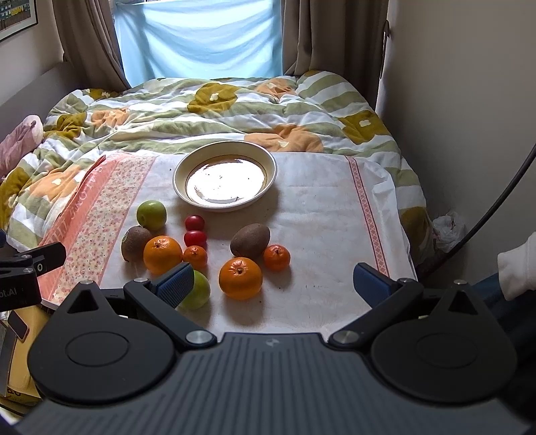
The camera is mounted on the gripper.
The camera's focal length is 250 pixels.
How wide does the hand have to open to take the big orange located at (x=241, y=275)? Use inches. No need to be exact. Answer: around 2 in
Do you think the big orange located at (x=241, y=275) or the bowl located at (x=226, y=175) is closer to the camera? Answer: the big orange
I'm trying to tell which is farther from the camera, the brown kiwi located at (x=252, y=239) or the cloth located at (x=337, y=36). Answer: the cloth
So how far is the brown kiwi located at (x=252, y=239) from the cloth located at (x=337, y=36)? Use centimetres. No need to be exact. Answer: around 130 cm
